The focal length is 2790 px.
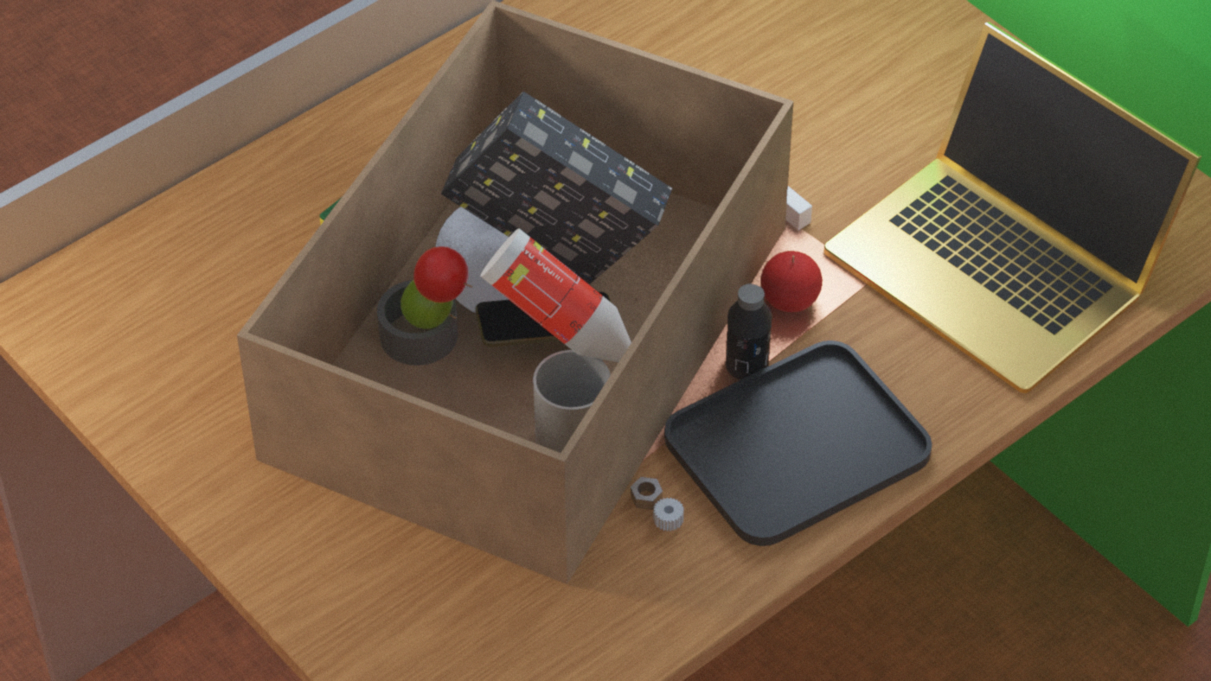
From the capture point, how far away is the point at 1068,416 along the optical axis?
13.217ft

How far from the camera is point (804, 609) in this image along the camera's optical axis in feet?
13.399

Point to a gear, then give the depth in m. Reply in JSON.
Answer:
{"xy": [669, 514], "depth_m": 3.132}

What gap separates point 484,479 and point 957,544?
4.356 ft

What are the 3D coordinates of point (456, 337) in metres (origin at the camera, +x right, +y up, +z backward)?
(-0.177, 0.004, -3.312)

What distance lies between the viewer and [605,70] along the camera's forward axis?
3.373 metres

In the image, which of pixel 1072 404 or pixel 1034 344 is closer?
pixel 1034 344

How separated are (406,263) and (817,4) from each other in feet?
2.307

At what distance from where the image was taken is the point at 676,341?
3164 millimetres

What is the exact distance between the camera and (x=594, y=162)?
320.1 centimetres

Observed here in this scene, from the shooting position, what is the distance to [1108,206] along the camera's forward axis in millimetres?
3348

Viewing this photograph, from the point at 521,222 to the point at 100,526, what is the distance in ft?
2.948

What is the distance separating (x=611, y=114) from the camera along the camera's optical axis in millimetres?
3425

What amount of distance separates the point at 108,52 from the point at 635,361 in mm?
2098

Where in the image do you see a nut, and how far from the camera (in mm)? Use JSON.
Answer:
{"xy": [643, 486], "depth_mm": 3171}

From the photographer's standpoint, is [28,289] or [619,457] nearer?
[619,457]

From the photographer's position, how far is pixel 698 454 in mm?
3206

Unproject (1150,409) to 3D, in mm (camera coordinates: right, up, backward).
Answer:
(755, -95, -3857)

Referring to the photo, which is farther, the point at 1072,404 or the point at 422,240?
the point at 1072,404
